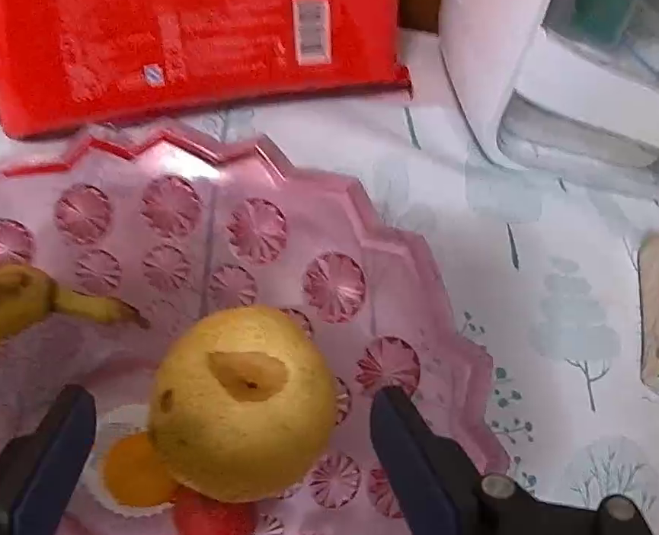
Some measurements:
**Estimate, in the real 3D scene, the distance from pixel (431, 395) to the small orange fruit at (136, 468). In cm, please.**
about 11.7 centimeters

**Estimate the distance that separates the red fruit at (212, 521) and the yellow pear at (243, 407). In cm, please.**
about 5.5 centimeters

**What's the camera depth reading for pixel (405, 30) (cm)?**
about 39.3 centimeters

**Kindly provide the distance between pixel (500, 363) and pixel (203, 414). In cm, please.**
about 17.0 centimeters

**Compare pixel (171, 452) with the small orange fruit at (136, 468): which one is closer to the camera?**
pixel (171, 452)

